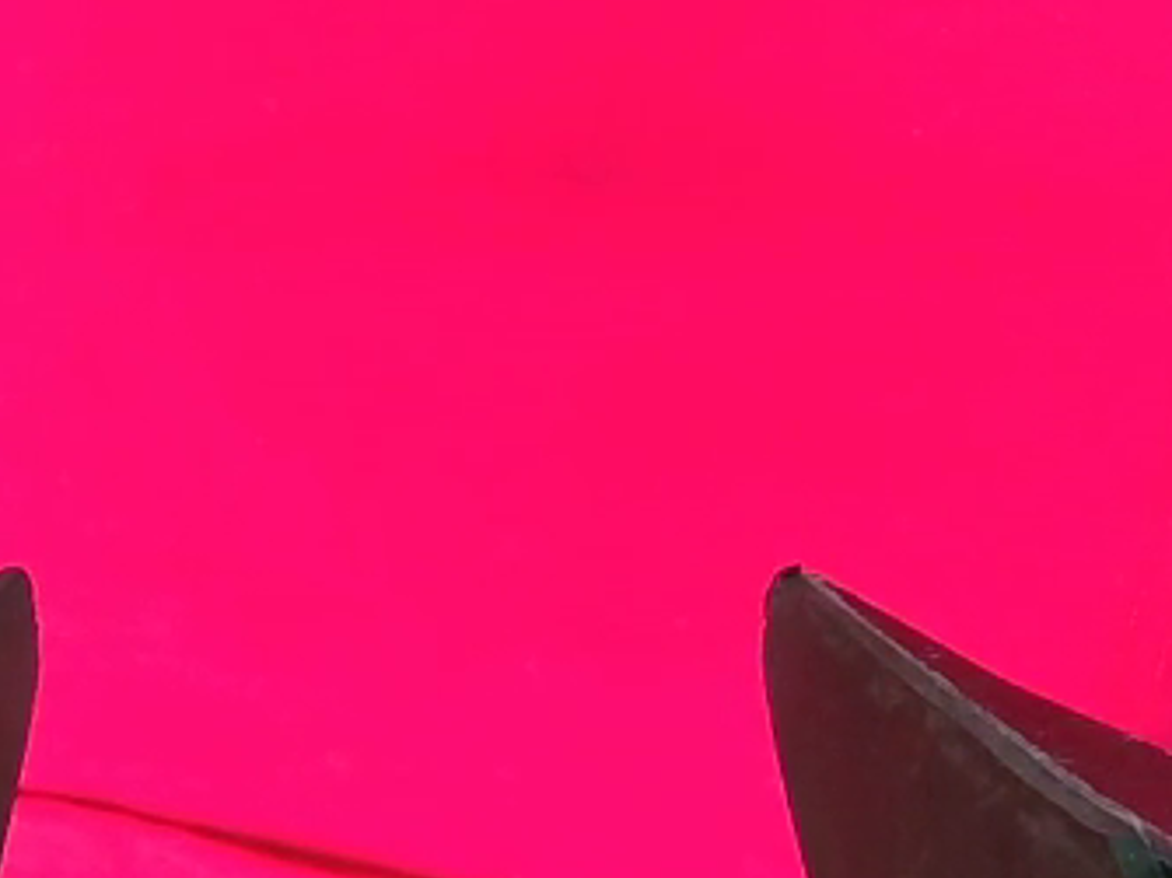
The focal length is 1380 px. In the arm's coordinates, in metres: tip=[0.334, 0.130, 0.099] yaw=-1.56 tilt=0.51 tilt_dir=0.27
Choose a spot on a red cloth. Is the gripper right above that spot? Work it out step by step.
Red cloth: pixel (407, 131)
Going straight down, the gripper lands at: (478, 352)
Offset right in the image ≈ -0.011 m
Offset up in the image ≈ 0.037 m
Image right, in the arm's axes = (cos(yaw), sin(yaw)) = (cos(-1.56), sin(-1.56)) = (0.011, -1.000)
Image up, in the arm's axes = (-sin(yaw), cos(yaw)) = (1.000, 0.011)
Move = offset right · image right + offset up · image up = -0.011 · (0.011, -1.000) + 0.037 · (1.000, 0.011) = (0.037, 0.011) m
Target = tip + move = (0.334, 0.130) + (0.037, 0.011) = (0.371, 0.141) m
Length of the move = √(0.037² + 0.011²) = 0.039 m
Lined up (within 0.02 m)? 0.039 ≥ 0.02, so no
